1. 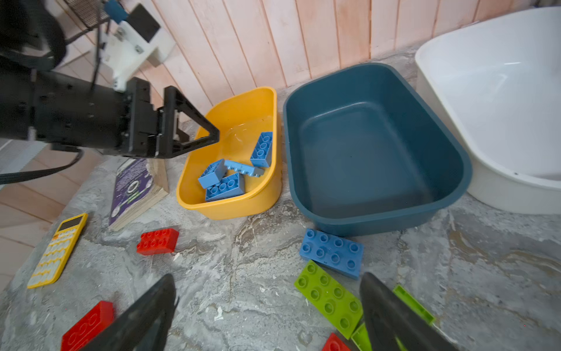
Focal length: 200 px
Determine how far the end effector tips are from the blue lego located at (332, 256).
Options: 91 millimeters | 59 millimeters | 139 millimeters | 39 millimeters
139 millimeters
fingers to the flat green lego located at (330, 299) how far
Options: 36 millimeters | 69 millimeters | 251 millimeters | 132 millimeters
132 millimeters
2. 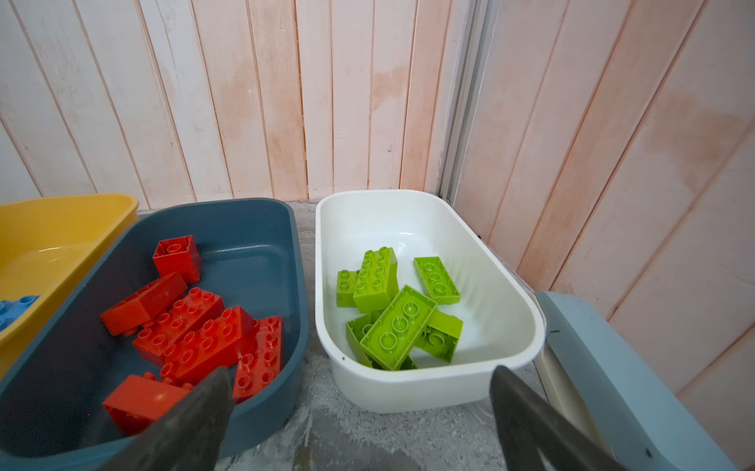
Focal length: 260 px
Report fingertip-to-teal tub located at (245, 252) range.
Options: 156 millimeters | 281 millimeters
281 millimeters
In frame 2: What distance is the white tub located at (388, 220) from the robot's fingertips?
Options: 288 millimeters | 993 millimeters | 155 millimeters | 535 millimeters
288 millimeters
